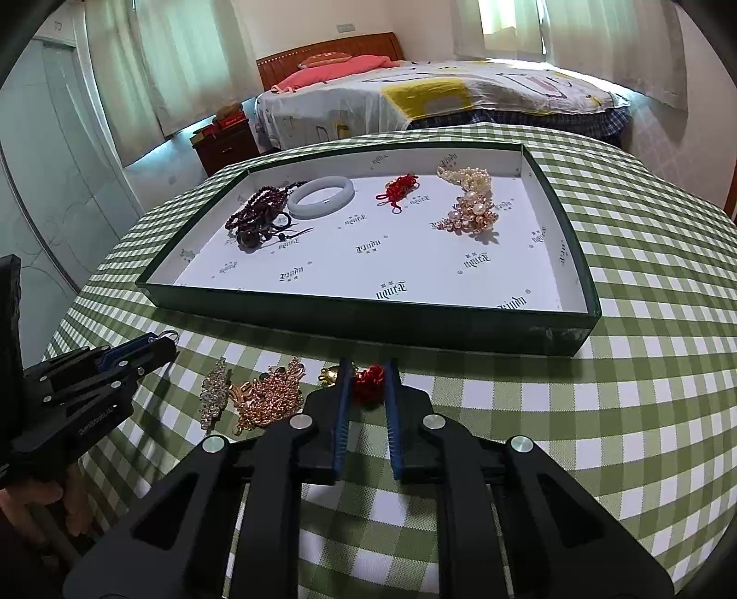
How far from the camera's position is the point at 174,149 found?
175.3 centimetres

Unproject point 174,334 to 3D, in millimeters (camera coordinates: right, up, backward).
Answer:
(-157, -30, -189)

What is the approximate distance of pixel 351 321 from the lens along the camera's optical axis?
13.9 centimetres

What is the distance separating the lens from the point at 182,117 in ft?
5.087

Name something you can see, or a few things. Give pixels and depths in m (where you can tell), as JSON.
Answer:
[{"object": "red knotted charm", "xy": [369, 380], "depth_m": 0.124}, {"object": "rose-gold brooch", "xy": [272, 399], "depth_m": 0.133}, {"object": "rhinestone clip", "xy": [215, 392], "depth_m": 0.140}, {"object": "pale bangle", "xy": [323, 196]}]

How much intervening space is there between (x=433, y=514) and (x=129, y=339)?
28.4 centimetres

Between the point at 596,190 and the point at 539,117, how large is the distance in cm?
63.7

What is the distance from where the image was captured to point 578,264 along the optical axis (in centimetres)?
11.7

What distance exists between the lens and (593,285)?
3.96 inches

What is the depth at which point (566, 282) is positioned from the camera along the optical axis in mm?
132

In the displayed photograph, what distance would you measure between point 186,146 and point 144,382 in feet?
8.276

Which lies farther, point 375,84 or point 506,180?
point 375,84

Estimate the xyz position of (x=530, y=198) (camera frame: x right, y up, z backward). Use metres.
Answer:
(0.141, 0.086, -0.208)

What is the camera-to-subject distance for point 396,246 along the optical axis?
0.655 feet

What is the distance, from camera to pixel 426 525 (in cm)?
8.4

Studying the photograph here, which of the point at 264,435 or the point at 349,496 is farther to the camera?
the point at 349,496

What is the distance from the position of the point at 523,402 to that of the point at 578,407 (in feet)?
0.099

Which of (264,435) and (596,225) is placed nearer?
(264,435)
